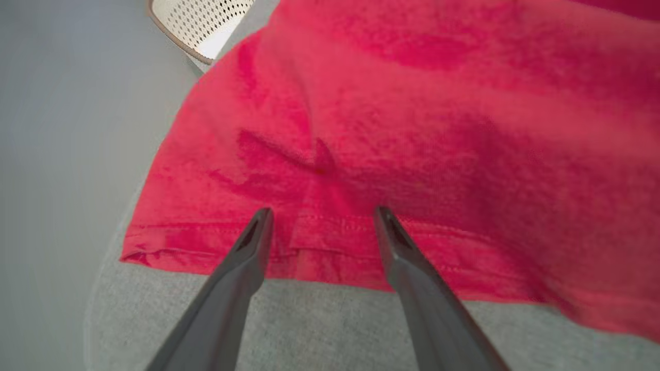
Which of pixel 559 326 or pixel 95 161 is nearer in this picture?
pixel 559 326

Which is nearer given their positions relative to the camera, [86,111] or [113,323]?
[113,323]

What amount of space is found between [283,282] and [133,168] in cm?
60.1

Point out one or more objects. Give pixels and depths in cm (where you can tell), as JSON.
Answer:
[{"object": "basket", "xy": [206, 20], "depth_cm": 58.0}, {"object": "garment", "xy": [413, 129]}]

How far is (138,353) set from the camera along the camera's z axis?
0.383 feet

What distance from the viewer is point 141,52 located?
622 mm

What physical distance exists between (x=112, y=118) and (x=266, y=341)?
0.72 m

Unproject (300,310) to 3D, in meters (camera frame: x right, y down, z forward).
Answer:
(-0.012, 0.048, 0.107)

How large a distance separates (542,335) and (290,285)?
0.333 ft

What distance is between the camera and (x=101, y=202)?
0.52 m

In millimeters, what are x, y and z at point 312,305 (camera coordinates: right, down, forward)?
(-7, 46, 107)

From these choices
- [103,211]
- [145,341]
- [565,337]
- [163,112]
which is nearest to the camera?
[565,337]

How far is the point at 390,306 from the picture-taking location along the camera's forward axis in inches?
4.05

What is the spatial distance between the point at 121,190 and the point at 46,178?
0.13 m

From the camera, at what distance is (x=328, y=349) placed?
10.3 cm

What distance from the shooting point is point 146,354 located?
0.380 ft

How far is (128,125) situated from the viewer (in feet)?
1.87

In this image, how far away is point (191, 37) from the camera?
22.65 inches
